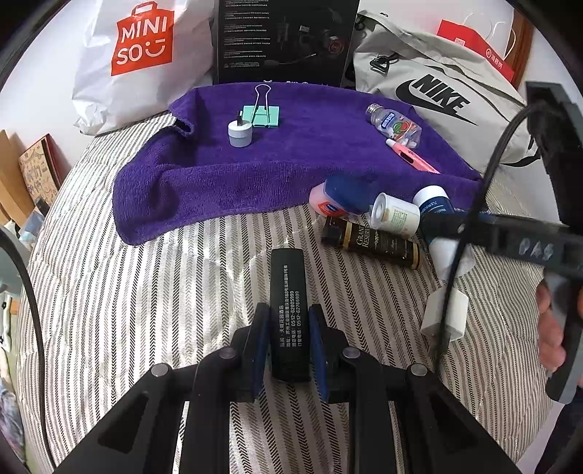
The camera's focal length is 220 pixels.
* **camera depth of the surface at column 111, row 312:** 4.4 inches
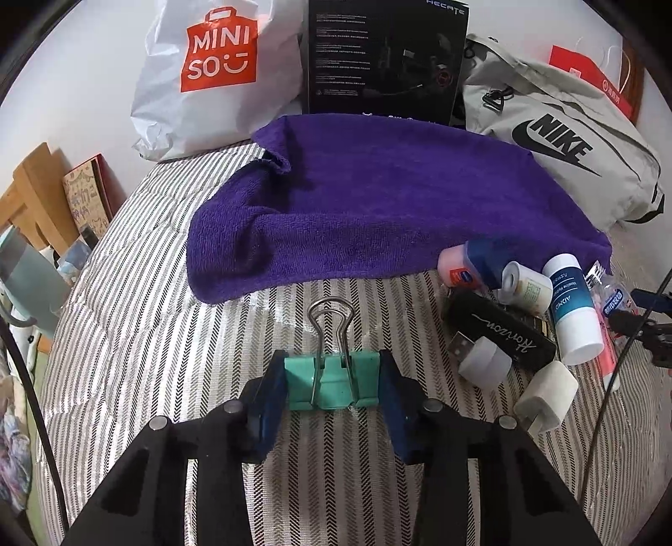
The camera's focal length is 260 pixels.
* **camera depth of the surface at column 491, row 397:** 4.3 inches
